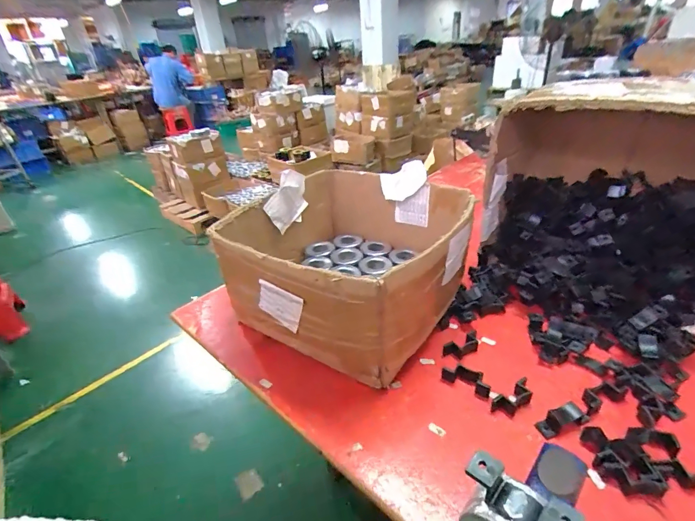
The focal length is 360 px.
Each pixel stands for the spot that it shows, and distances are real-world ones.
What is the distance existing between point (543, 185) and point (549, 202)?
0.036 meters

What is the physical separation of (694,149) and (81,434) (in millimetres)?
1968

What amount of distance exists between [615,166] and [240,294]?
0.673 m

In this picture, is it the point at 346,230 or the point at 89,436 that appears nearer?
the point at 346,230

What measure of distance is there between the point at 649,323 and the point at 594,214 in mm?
202

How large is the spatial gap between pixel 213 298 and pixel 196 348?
125.1 cm

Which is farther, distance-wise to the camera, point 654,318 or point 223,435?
point 223,435

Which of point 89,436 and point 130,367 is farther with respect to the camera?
point 130,367

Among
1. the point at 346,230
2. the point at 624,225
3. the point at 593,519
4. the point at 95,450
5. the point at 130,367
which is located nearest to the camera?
the point at 593,519

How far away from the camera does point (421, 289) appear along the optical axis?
0.456 m

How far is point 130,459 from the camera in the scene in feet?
4.358

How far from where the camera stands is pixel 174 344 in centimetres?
176.1

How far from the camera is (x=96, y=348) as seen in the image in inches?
91.71

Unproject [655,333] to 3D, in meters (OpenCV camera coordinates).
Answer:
(0.417, 0.099, 0.494)

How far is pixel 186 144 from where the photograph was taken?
256.5 centimetres

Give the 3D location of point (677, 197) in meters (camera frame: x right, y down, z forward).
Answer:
(0.511, -0.098, 0.564)

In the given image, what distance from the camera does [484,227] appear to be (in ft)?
2.317

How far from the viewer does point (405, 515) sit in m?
0.367

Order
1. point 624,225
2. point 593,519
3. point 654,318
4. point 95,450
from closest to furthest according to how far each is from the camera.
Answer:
point 593,519 < point 654,318 < point 624,225 < point 95,450

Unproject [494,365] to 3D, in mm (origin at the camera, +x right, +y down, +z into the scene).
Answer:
(211, 151, 523)

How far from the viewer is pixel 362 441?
1.427 ft

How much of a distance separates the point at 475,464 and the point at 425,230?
1.711 feet

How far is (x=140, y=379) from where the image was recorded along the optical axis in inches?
62.90
